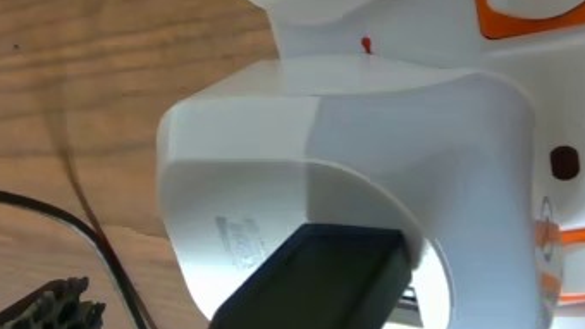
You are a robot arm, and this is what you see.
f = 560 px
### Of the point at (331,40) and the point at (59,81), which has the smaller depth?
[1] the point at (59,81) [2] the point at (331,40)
[2] the point at (331,40)

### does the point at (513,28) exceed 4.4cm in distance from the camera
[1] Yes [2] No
[1] Yes

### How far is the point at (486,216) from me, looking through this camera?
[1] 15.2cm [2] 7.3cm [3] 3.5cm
[2] 7.3cm

